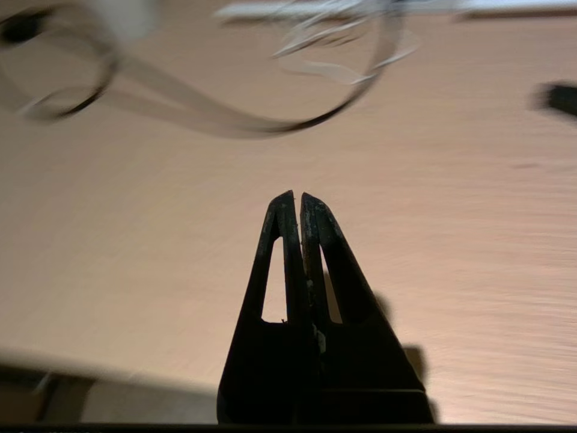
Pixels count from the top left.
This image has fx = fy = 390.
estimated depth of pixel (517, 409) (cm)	28.3
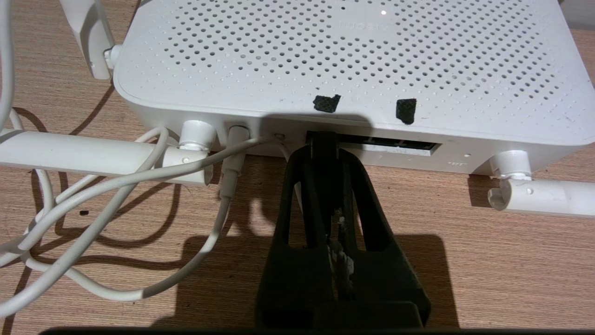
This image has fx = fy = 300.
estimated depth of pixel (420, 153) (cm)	12.8
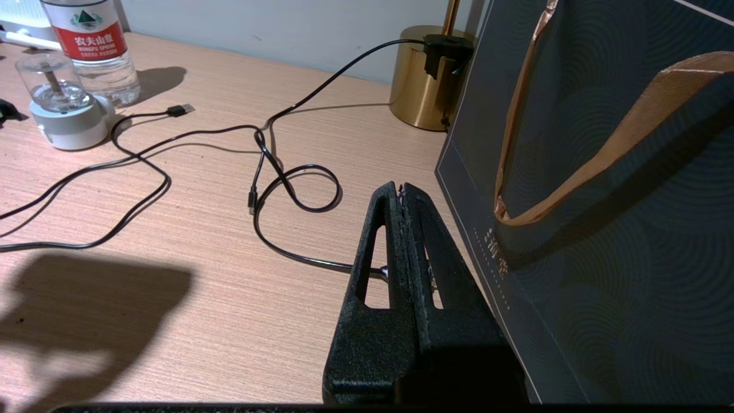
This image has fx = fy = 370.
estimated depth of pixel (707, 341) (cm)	16.1
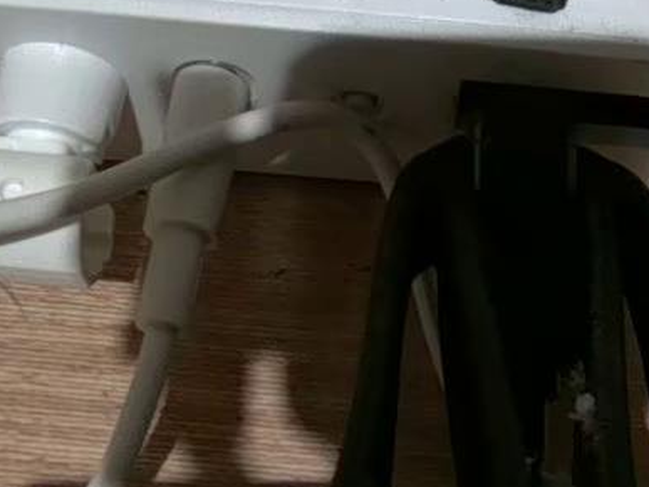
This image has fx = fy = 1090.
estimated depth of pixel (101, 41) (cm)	11.5
